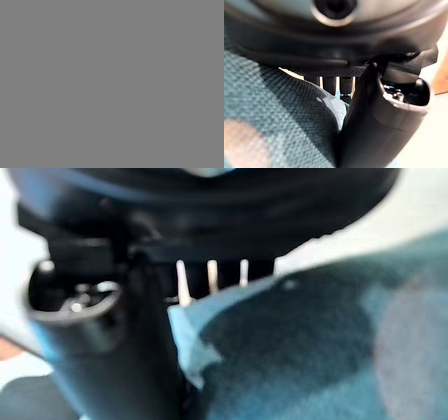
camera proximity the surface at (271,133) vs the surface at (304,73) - The surface at (271,133)
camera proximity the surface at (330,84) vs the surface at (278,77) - The surface at (278,77)
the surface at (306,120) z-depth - 7.1 centimeters
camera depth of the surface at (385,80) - 6.6 centimeters
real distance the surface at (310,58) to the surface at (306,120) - 4.0 centimeters
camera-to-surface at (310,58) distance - 6.1 centimeters
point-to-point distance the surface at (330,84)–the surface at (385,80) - 8.5 centimeters
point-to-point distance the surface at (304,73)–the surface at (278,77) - 2.0 centimeters
